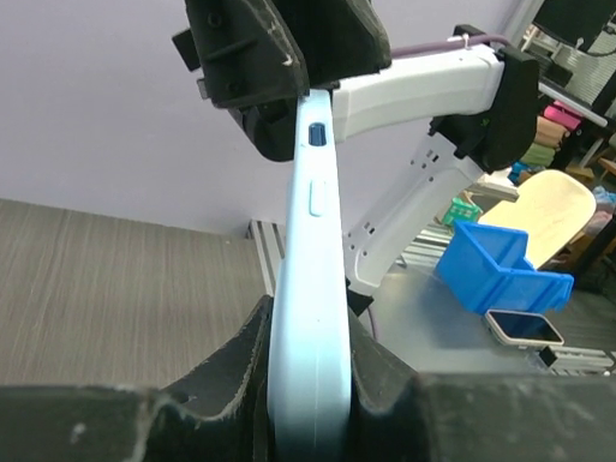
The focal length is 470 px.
Give the depth of point (581,199) relative to the camera. Use inches.
78.2 inches
Need to know the nearer one: point (418,205) or point (424,73).
point (424,73)
Checking: how far is point (324,412) from my camera right now, in inches?
2.7 inches
How far away from the viewer does point (538,233) sit, in inches?
80.4 inches
Estimate depth: point (234,84). Use inches.
8.7 inches
Straight-line distance, point (581,199) to point (424,73), in inches?
75.7 inches
